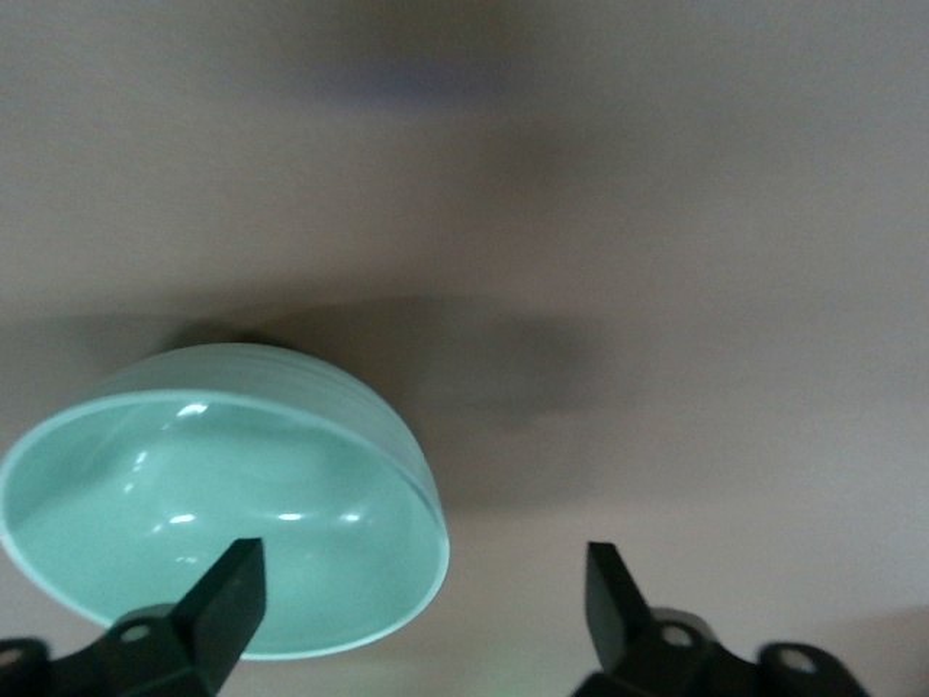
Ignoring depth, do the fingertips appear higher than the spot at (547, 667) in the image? Yep.
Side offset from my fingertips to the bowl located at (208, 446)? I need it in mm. Should be 90 mm left.
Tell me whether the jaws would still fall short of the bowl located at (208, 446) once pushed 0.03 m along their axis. yep
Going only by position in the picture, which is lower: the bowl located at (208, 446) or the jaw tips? In the picture, the jaw tips appear lower than the bowl located at (208, 446).
